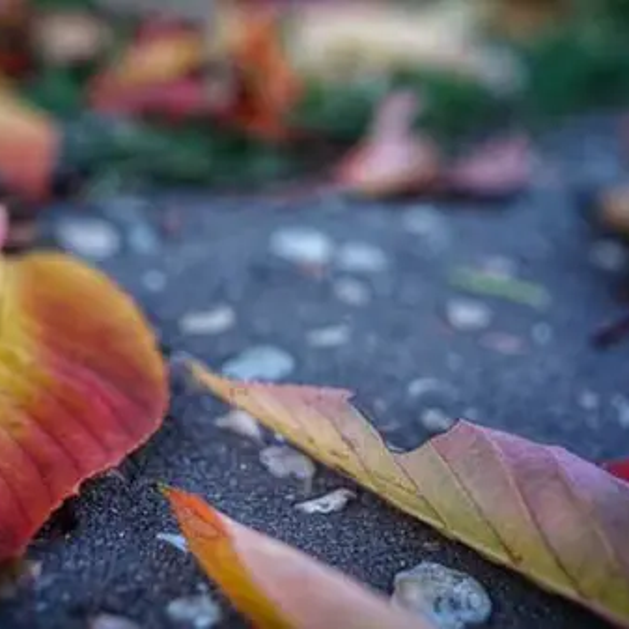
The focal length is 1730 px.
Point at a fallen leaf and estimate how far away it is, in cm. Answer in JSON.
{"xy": [27, 396], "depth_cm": 33.1}
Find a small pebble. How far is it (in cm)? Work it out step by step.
Location: (260, 364)
Edges: (223, 368), (293, 361)
Apparent size = sqrt((293 - 223)^2 + (368 - 361)^2) = 70 px
Actual size ≈ 1.6 cm
Depth = focal length * actual size / apparent size = 1730 * 1.6 / 70 = 39.5 cm
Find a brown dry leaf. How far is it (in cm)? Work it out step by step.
Location: (391, 153)
Edges: (364, 195), (419, 99)
Apparent size = sqrt((419 - 364)^2 + (195 - 99)^2) = 111 px
Actual size ≈ 3.2 cm
Depth = focal length * actual size / apparent size = 1730 * 3.2 / 111 = 49.9 cm
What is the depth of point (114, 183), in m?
0.478
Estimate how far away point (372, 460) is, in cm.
32.4
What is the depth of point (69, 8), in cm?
56.9
